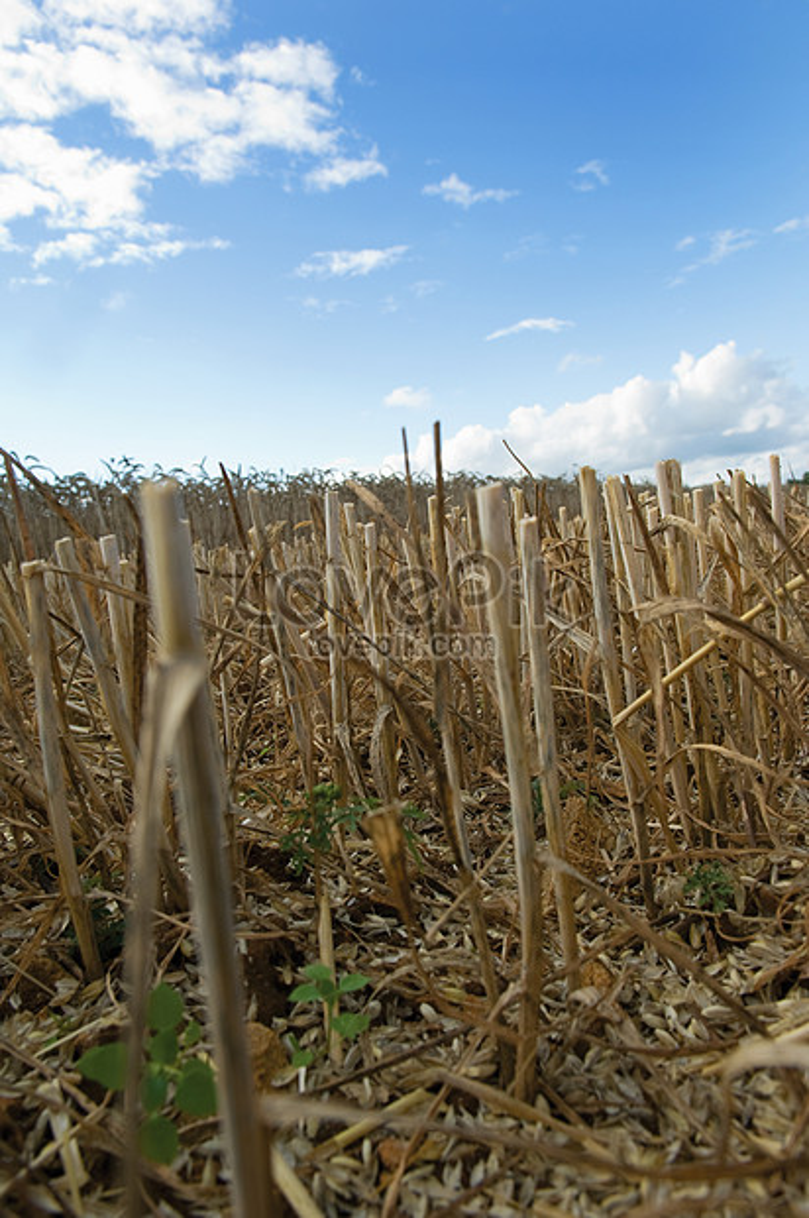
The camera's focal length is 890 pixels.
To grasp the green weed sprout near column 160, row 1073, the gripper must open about 36 millimeters.
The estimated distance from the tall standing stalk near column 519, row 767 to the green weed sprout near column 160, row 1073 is 138 millimeters.
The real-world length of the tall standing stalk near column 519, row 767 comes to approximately 179 millimeters.
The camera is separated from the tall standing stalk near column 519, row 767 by 259 millimeters.
